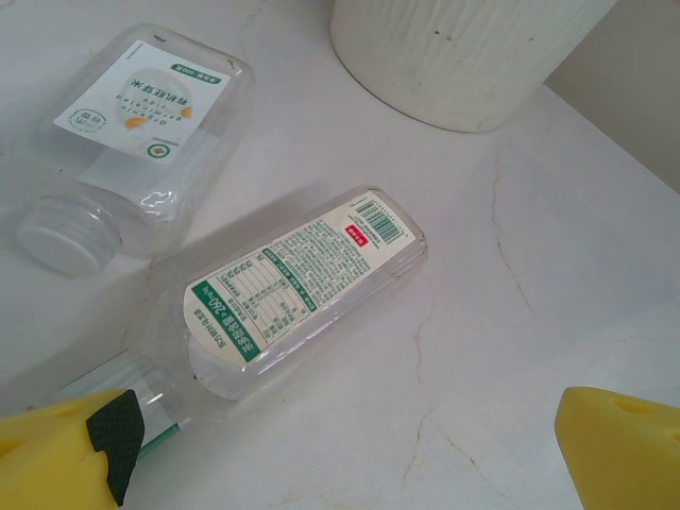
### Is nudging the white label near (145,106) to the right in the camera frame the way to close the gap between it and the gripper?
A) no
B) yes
B) yes

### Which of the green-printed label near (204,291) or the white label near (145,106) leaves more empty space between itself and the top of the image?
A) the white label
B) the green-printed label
B) the green-printed label

